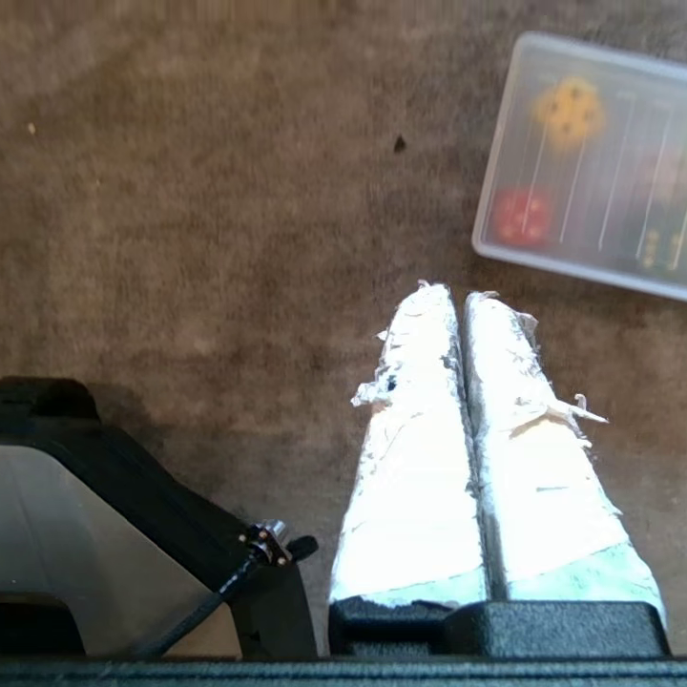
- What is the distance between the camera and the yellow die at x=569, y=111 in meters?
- 0.519 metres.
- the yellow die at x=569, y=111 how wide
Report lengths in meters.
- 0.053 metres.
